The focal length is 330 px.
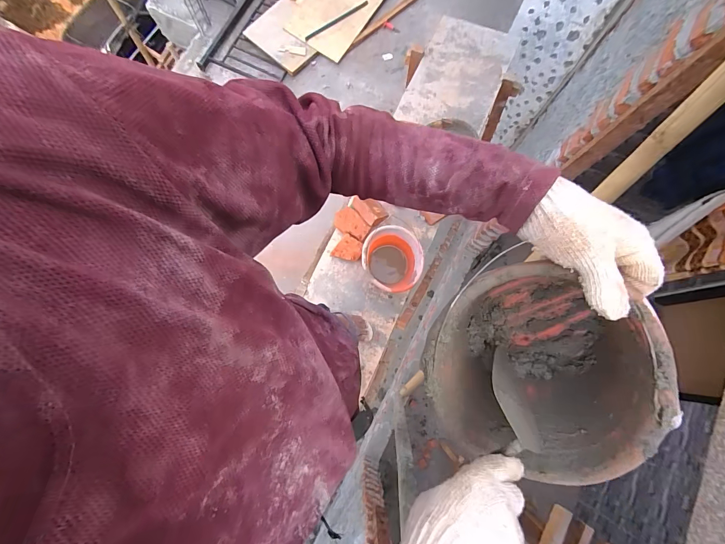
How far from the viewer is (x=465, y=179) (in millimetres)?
304

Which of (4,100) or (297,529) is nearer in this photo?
(4,100)

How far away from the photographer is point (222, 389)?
0.609 feet

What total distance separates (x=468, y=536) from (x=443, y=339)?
0.580 ft

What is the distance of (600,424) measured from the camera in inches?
14.84

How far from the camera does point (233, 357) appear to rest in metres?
0.192

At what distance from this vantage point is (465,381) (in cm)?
233.1

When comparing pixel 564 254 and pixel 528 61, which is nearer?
pixel 564 254

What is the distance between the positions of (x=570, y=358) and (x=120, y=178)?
534 millimetres

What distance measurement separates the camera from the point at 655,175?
143.7cm

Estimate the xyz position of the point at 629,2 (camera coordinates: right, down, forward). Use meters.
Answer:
(1.097, -1.106, 1.415)

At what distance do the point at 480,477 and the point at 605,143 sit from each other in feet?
3.740

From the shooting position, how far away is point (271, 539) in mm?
249

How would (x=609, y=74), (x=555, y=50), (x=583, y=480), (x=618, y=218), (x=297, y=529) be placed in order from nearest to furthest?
(x=618, y=218) < (x=297, y=529) < (x=583, y=480) < (x=609, y=74) < (x=555, y=50)

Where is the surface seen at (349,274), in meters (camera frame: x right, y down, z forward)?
(-0.057, 0.015, 1.395)

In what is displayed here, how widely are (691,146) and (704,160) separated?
71mm

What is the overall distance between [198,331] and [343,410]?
7.27 inches

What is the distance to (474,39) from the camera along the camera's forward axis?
169.0 cm

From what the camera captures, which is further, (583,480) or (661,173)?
(661,173)

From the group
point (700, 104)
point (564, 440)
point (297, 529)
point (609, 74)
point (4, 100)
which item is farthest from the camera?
point (609, 74)

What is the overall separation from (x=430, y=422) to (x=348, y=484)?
0.705 m

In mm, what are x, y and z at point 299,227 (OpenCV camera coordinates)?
(-513, -354, 2692)

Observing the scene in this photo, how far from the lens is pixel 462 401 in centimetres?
229.8
